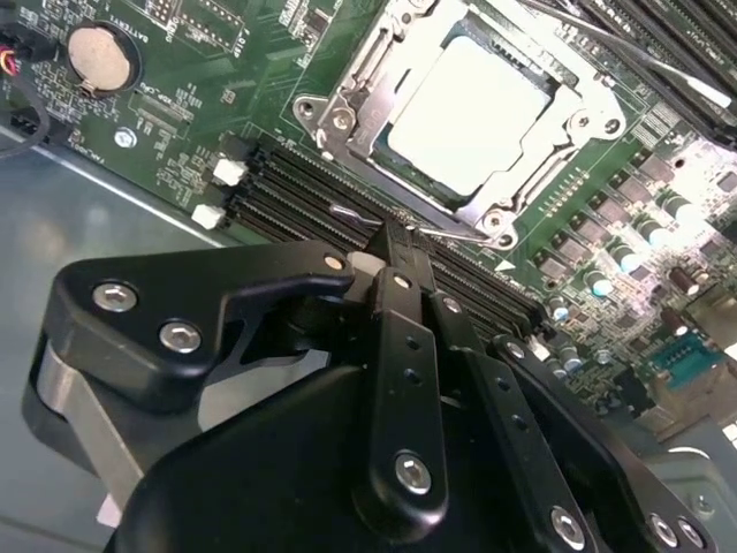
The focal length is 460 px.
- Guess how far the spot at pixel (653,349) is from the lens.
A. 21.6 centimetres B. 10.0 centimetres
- A. 21.6 centimetres
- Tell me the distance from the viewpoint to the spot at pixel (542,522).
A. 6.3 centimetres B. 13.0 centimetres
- A. 6.3 centimetres
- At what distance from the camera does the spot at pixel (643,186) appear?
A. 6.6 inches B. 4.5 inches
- A. 6.6 inches
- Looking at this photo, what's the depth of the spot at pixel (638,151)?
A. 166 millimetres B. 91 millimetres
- A. 166 millimetres
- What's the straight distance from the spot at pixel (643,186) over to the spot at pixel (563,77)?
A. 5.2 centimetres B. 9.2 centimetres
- A. 5.2 centimetres
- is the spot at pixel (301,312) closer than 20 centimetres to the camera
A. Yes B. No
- A. Yes
